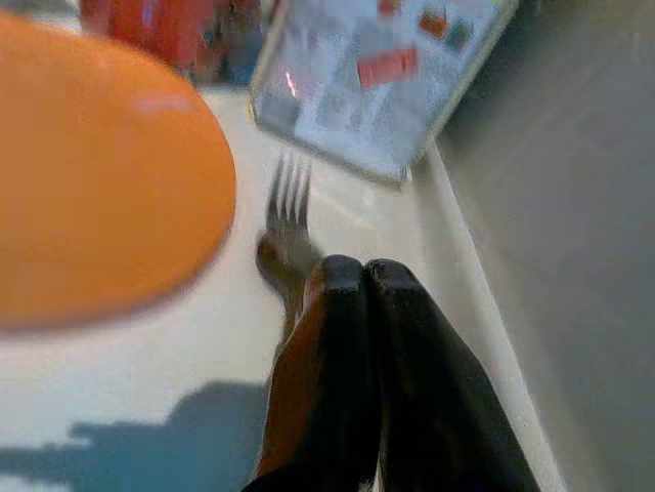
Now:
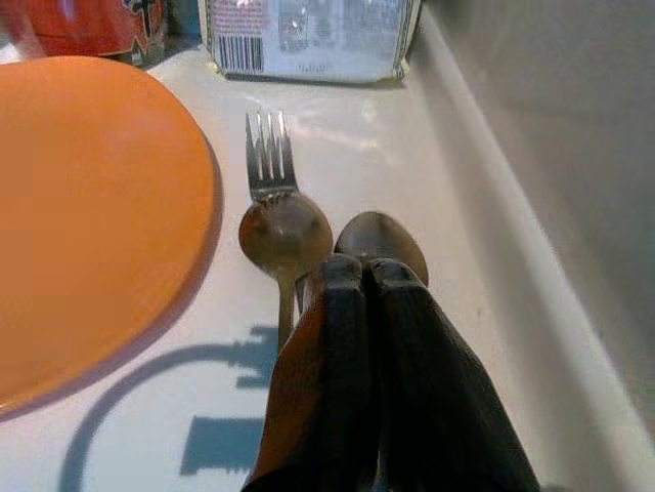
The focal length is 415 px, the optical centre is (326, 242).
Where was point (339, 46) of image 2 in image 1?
[364, 136]
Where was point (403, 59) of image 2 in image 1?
[410, 170]
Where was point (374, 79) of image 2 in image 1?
[380, 175]
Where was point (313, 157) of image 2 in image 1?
[319, 215]
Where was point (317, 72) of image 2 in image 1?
[337, 151]
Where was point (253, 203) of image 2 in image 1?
[264, 230]
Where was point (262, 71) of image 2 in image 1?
[293, 132]
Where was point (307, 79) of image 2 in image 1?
[326, 153]
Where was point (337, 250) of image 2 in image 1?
hidden
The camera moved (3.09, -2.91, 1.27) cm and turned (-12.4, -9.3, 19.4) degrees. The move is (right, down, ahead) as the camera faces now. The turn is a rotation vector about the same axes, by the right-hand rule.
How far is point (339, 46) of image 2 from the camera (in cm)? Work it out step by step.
Match in image 1: (364, 136)
Lens distortion: small
With the camera's turn undone = (364, 136) rotated by (12.4, 9.3, -19.4) degrees = (381, 11)
Shift in x = 381 - 339 = 42 px
Pixels from centre = 381 - 326 = 55 px
Depth = (focal length * move right - pixels from centre * move ahead) / shift = (415 * 3.09 - 55 * 1.27) / 42 = (1282.35 - 69.85) / 42 = 1212.5 / 42 = 28.9 cm
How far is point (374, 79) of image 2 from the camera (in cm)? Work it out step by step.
Match in image 1: (380, 175)
Lens distortion: small
With the camera's turn undone = (380, 175) rotated by (12.4, 9.3, -19.4) degrees = (411, 48)
Shift in x = 411 - 374 = 37 px
Pixels from centre = 411 - 326 = 85 px
Depth = (focal length * move right - pixels from centre * move ahead) / shift = (415 * 3.09 - 85 * 1.27) / 37 = (1282.35 - 107.95) / 37 = 1174.4 / 37 = 31.7 cm
